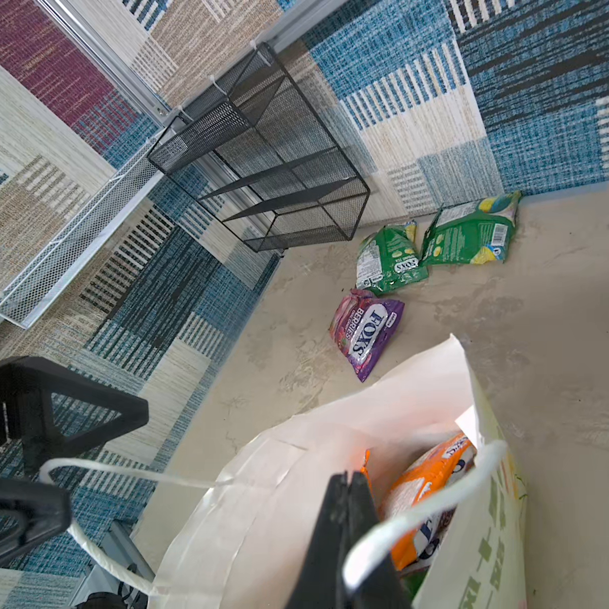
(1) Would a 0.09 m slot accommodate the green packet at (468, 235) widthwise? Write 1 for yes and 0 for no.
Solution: 0
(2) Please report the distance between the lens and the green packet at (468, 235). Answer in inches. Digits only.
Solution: 21.7
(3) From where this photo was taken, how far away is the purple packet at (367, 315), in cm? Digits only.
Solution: 55.2
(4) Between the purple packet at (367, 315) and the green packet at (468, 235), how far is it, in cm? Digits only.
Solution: 20.3
